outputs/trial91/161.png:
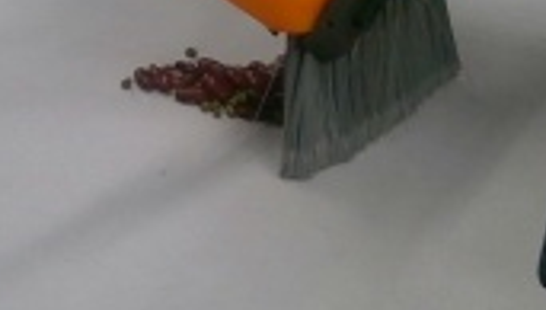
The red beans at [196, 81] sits 32.0 centimeters from the camera.
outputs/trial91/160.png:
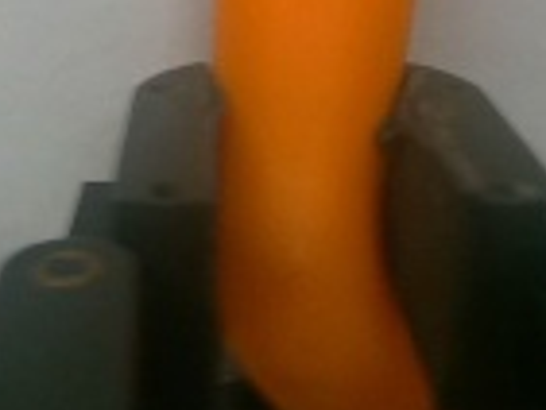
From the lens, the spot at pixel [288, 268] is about 8.6 centimeters away.
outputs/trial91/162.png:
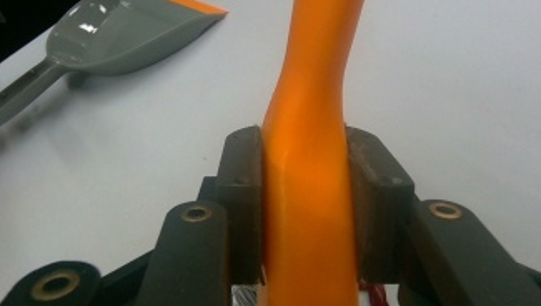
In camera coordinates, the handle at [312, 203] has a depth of 8.0 centimeters.
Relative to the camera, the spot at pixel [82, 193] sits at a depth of 28.5 centimeters.
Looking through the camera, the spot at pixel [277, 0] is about 35.5 centimeters away.
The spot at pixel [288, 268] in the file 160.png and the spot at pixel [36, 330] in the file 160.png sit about 3.0 centimeters from each other.
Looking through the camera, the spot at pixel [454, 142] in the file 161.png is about 34.1 centimeters away.
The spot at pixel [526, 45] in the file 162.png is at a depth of 23.5 centimeters.
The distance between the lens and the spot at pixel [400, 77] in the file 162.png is 25.3 centimeters.
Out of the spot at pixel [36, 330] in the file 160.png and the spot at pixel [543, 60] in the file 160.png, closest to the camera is the spot at pixel [36, 330] in the file 160.png.
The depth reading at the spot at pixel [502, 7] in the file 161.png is 48.4 centimeters.
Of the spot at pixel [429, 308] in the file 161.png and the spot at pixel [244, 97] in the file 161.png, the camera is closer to the spot at pixel [429, 308] in the file 161.png.
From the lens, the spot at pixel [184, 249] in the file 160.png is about 7.2 centimeters away.
